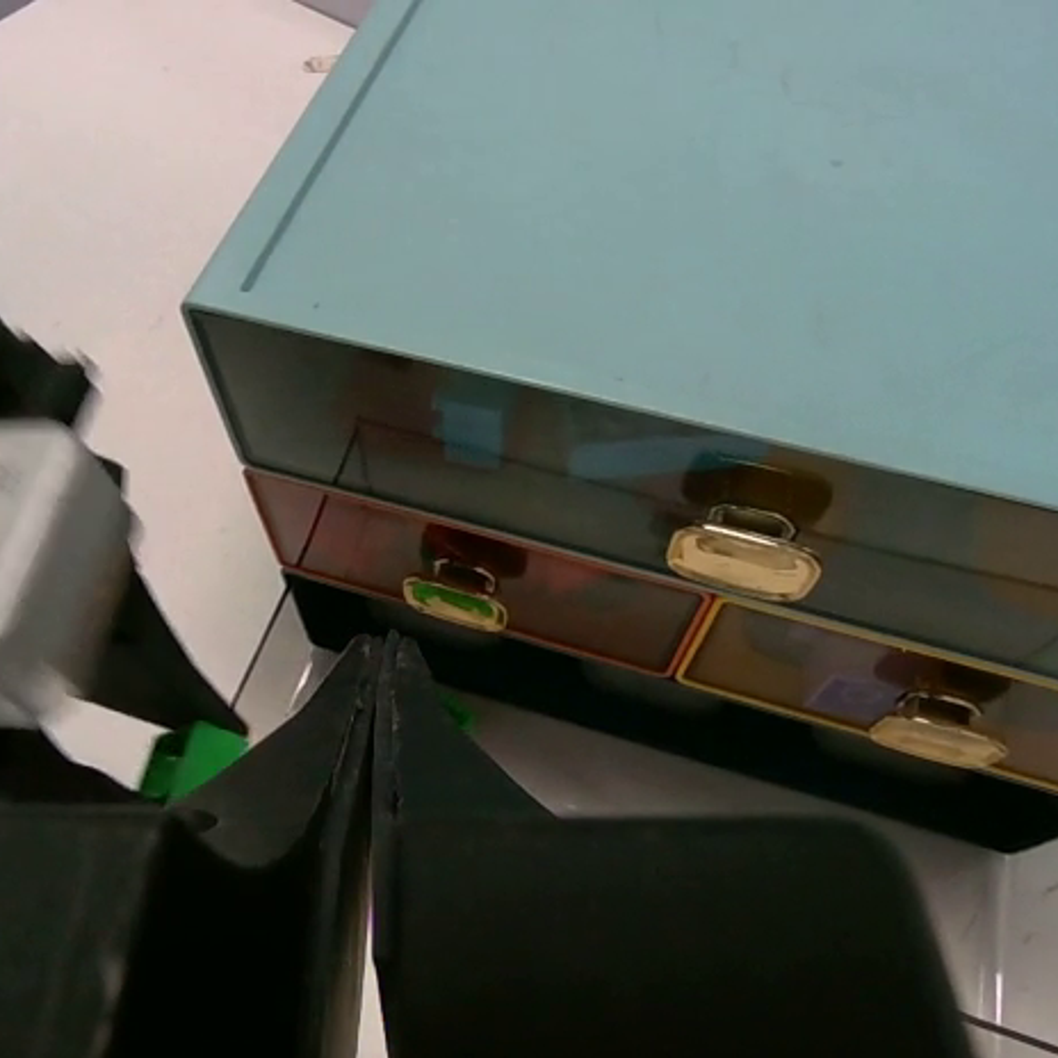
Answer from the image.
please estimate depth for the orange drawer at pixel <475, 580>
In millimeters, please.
Around 317 mm
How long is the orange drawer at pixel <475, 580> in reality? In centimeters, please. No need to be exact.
Around 16 cm
